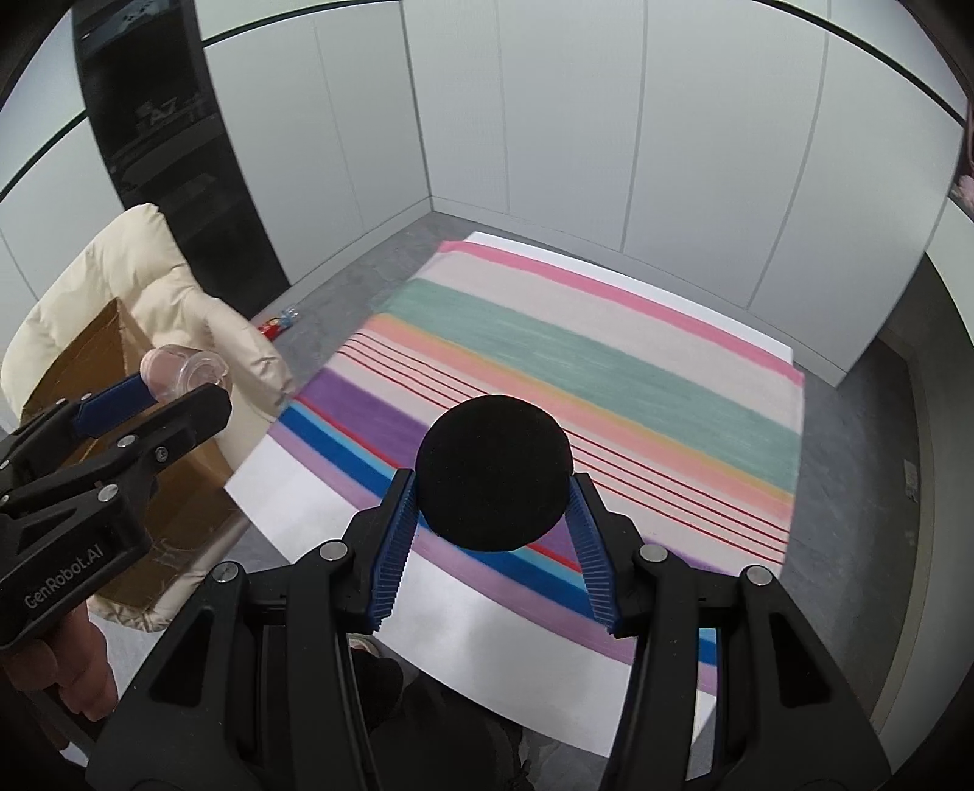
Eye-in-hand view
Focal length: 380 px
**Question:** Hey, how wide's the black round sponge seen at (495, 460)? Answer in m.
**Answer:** 0.050 m.

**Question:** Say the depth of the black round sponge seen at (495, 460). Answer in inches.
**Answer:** 4.6 in.

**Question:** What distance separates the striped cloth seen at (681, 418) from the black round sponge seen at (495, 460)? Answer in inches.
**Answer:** 12.8 in.

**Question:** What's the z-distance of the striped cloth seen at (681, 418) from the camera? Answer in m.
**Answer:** 0.368 m.

